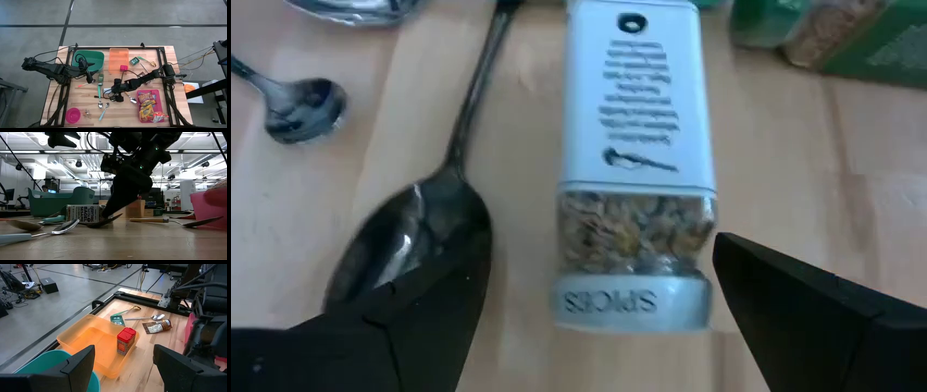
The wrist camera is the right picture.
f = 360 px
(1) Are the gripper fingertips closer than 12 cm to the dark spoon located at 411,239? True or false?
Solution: true
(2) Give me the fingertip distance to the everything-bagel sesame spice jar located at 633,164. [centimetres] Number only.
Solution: 3.1
